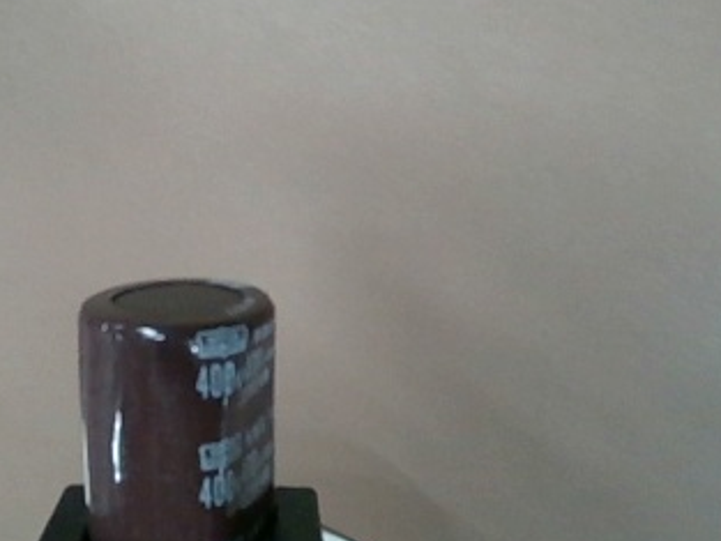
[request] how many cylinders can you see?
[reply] there's just one cylinder.
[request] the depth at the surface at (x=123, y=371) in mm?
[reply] 127 millimetres
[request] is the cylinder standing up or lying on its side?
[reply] standing upright
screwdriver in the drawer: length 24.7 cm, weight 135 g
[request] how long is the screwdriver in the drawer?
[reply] 24.7 cm
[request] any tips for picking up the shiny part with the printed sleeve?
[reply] grip it gently around its sides so you don't dent it or scuff the sleeve, and keep clear of any terminals in case it's charged.
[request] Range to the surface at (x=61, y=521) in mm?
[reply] 143 millimetres
